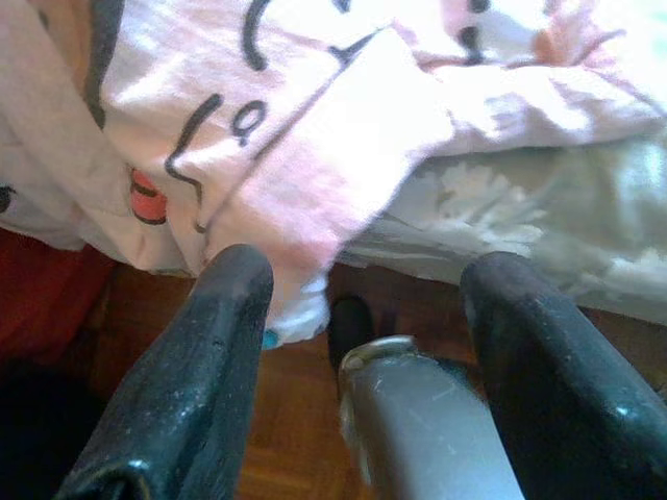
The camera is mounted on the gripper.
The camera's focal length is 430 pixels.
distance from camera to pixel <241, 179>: 16.1 cm
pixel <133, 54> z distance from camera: 15.4 cm
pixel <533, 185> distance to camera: 25.0 cm
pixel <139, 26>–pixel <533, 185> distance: 21.8 cm
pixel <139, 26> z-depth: 15.2 cm
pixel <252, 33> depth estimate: 15.7 cm
